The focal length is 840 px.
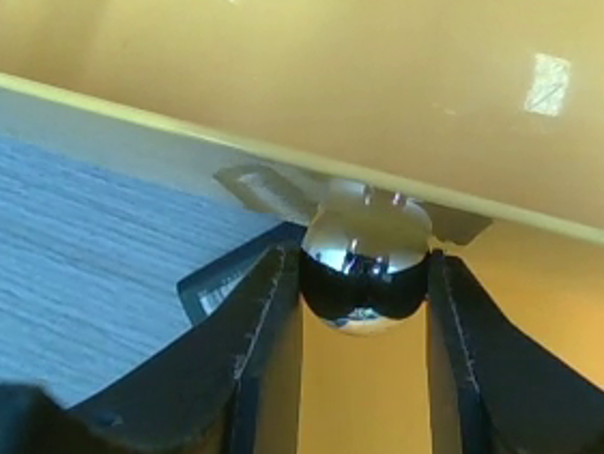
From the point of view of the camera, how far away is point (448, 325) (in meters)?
0.11

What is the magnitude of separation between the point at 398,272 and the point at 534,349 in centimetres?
3.8

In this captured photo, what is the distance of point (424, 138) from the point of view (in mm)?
193

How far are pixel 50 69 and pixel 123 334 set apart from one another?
4.51 inches

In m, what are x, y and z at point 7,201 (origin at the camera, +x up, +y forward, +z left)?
(0.009, 0.302, 0.101)

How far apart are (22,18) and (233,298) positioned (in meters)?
0.12

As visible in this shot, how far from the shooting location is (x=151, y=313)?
0.949ft

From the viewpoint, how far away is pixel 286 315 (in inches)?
4.73

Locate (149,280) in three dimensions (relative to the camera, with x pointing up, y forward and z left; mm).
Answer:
(-18, 291, 51)

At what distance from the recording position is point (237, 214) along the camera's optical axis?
0.950 ft

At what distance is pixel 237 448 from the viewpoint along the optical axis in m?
0.08

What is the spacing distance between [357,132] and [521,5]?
0.05 m

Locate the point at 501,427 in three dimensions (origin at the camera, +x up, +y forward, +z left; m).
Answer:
(-0.018, 0.074, -0.018)

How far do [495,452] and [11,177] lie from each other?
0.27 meters

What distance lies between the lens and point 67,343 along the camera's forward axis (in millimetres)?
292

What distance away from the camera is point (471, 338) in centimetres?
10.4

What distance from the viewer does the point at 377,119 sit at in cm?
19.4
